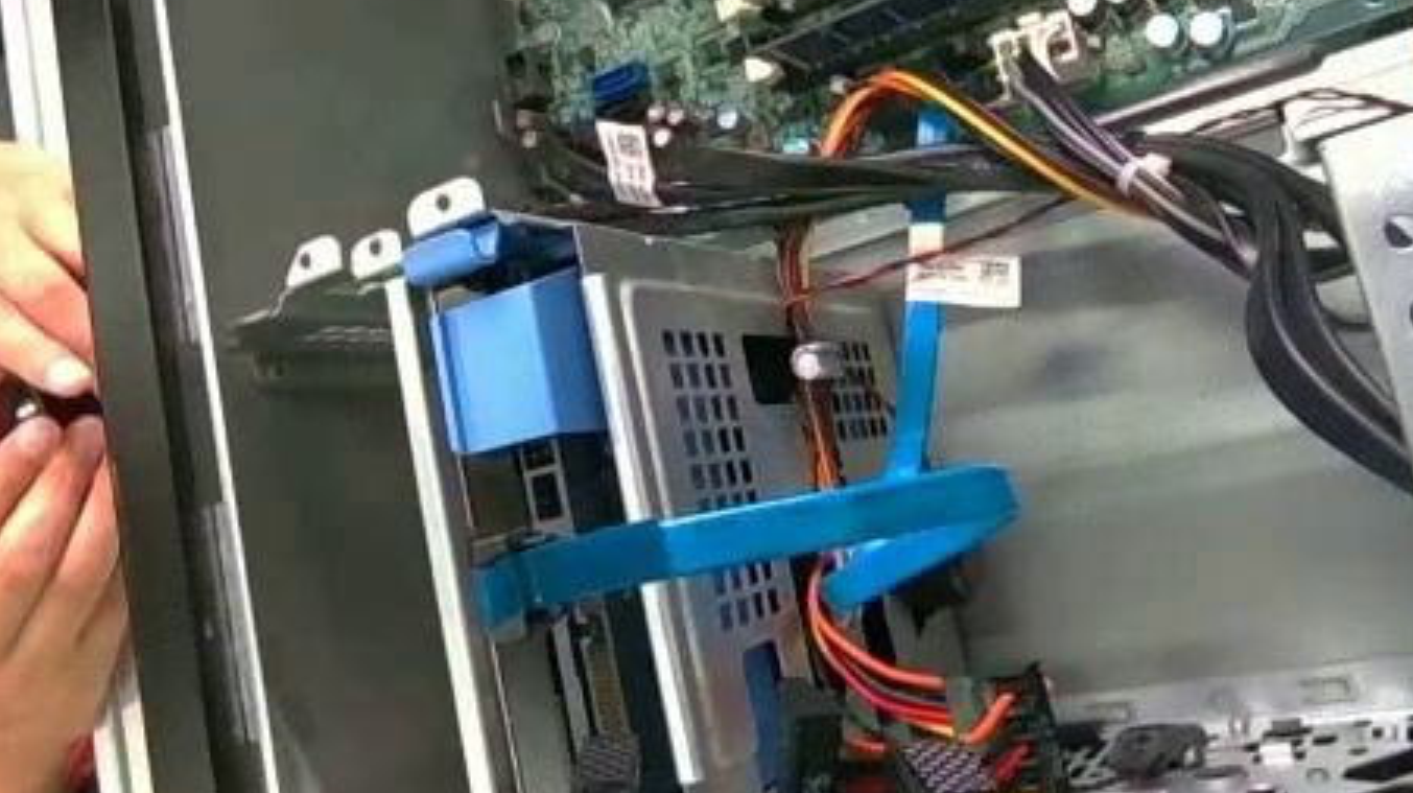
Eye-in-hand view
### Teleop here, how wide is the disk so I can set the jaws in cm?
2.8 cm

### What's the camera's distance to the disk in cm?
21.5 cm

